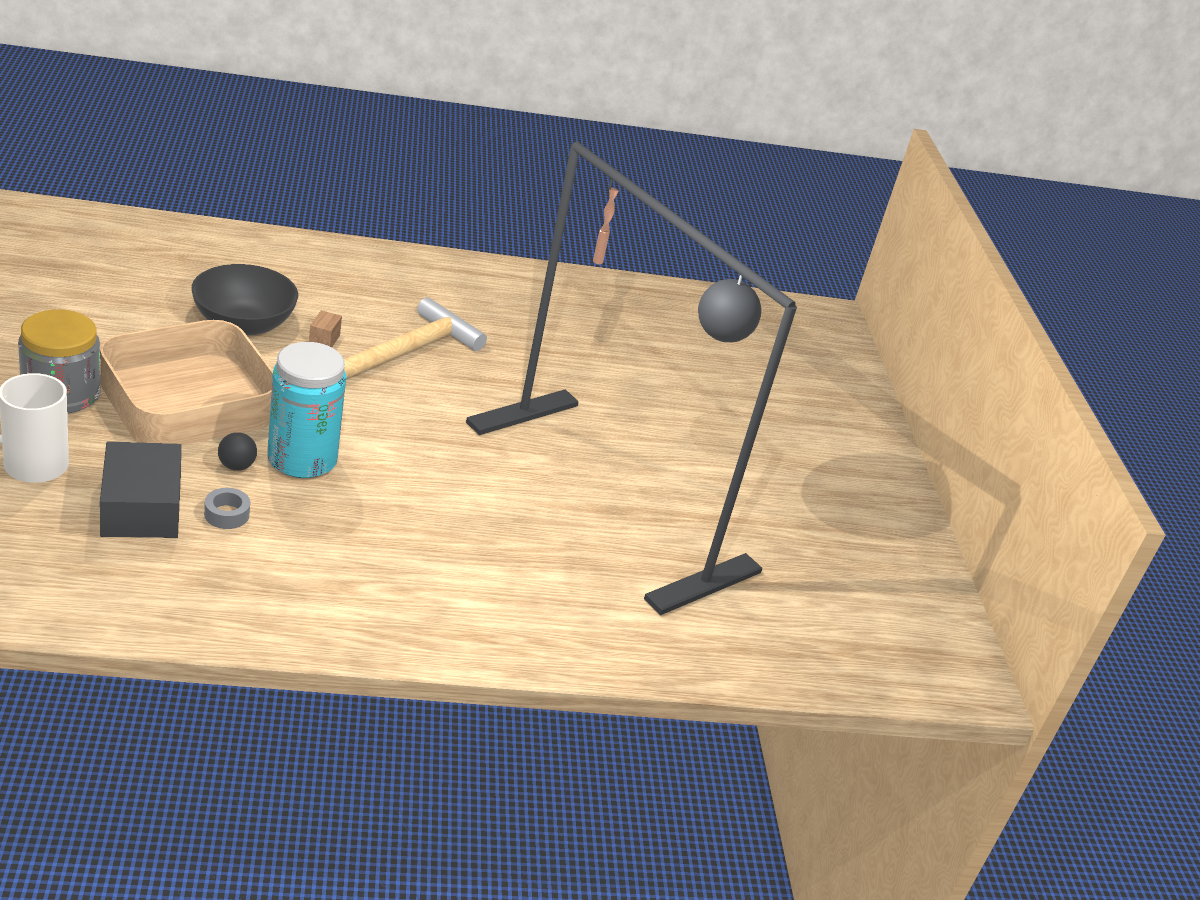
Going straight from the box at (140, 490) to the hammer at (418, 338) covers 0.50 m.
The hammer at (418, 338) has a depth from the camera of 1.95 m.
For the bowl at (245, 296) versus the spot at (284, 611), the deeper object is the bowl at (245, 296).
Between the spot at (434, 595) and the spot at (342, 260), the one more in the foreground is the spot at (434, 595).
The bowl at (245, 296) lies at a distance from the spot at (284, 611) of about 0.60 m.
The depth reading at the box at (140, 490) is 1.56 m.
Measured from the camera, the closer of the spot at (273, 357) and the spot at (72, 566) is the spot at (72, 566).
